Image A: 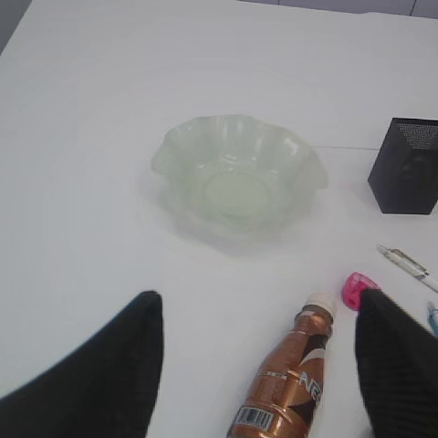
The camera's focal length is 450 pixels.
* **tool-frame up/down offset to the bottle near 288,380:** down by 187 millimetres
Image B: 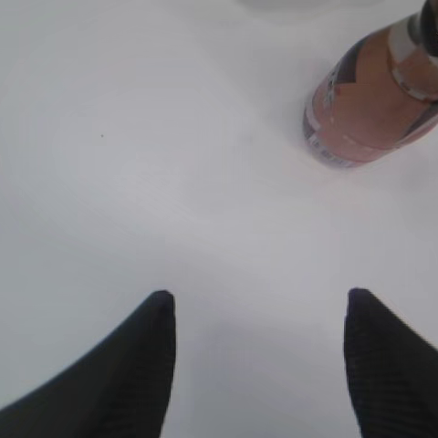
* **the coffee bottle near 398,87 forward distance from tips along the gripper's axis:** 87 millimetres
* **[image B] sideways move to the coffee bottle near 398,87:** right by 56 millimetres
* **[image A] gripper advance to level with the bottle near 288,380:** 185 millimetres
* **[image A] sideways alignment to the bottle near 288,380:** right by 26 millimetres
